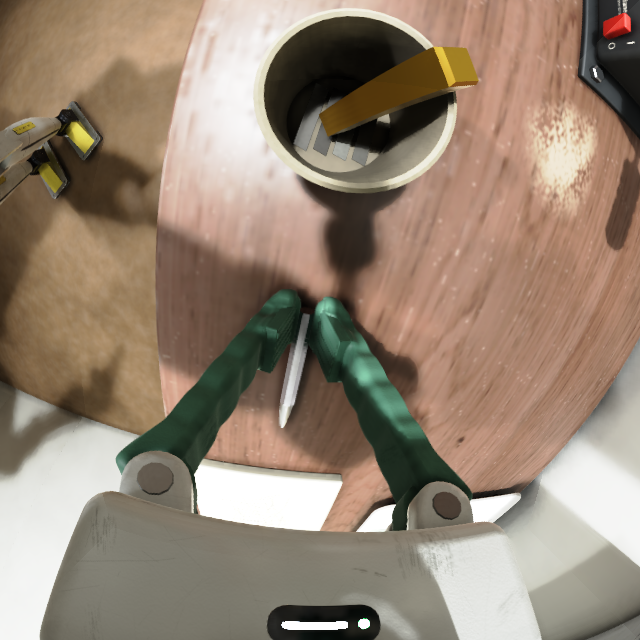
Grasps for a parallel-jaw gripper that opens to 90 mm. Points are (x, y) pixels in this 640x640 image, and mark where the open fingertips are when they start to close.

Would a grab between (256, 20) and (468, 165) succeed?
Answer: Yes

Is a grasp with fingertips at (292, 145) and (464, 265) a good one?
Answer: No

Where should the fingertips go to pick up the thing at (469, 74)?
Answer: [[244, 48], [451, 175]]

